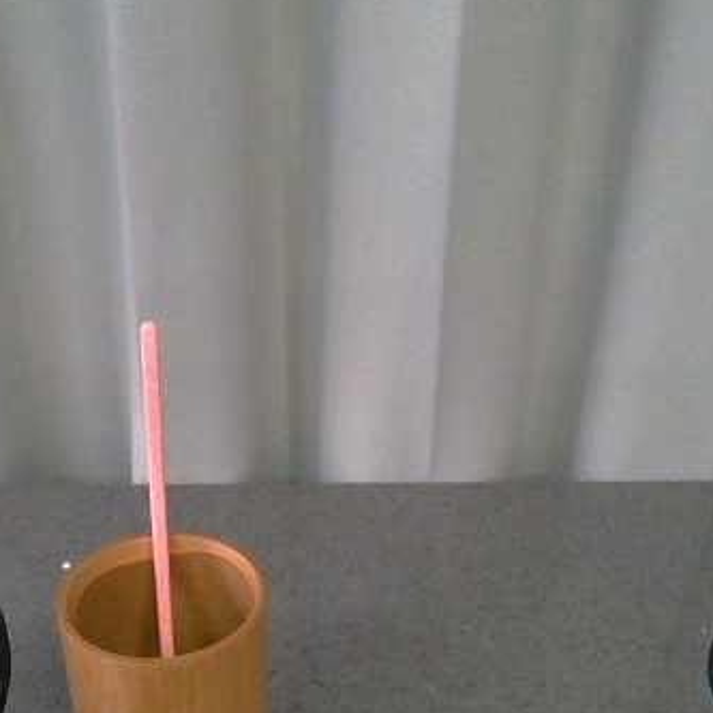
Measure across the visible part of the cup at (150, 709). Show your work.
True size ≈ 7.7 cm
Endpoints: (73, 709), (266, 709)
Size in pixels = 266 - 73 = 193 px
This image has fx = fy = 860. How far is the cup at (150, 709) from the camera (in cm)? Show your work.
Distance from the camera = focal length · true size / size in pixels = 860 · 7.7 / 193 = 34.3 cm
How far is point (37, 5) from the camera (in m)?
0.509
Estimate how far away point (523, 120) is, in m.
0.525
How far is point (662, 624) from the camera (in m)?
0.513
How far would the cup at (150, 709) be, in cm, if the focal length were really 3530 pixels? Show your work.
Distance from the camera = focal length · true size / size in pixels = 3530 · 7.7 / 193 = 140.8 cm
